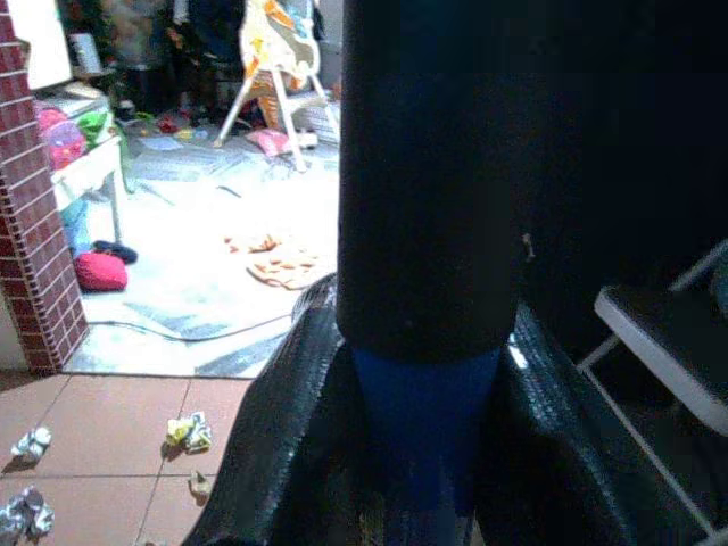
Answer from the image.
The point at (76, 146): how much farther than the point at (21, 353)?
about 0.173 meters

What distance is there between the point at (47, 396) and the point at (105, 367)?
about 0.130 meters

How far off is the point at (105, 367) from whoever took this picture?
about 1.151 meters

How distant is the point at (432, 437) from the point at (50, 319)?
about 1.250 meters

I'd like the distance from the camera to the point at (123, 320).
about 1.314 meters

